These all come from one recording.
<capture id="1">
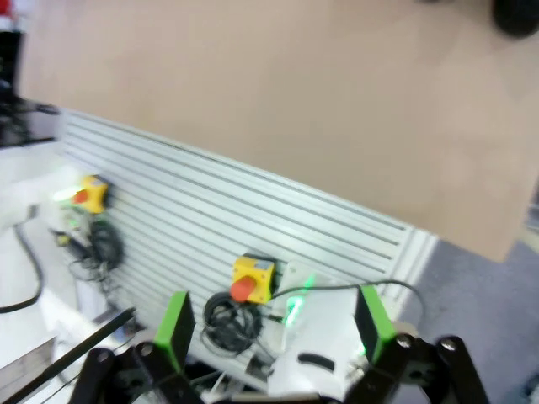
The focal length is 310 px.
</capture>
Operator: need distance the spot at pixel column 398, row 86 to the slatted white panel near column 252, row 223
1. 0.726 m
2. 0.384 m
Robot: 2.
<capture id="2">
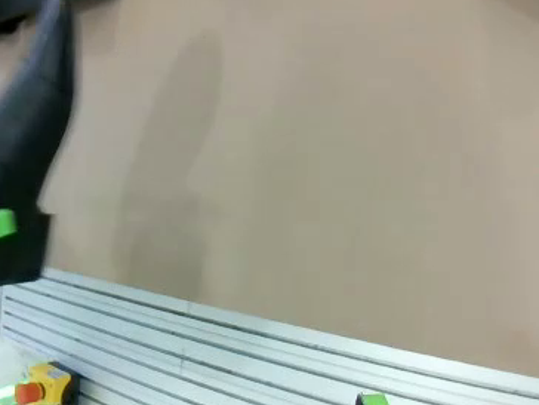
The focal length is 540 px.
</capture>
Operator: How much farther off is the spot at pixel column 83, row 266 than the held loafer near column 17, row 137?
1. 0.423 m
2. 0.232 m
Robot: 2.
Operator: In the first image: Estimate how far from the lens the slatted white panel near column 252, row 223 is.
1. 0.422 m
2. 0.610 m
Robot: 2.
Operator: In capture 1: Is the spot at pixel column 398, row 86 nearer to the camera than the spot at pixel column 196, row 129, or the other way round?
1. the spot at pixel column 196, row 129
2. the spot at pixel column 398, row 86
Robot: 2.
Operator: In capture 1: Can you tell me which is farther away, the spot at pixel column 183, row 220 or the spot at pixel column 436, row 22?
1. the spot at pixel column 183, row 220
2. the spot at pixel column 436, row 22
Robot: 1.
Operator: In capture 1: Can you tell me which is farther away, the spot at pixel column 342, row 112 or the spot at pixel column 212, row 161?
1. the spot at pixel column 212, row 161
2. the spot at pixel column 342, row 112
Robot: 1.
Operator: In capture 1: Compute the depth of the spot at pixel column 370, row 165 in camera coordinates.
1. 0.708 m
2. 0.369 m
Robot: 2.
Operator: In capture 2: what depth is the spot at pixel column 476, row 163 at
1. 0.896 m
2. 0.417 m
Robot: 2.
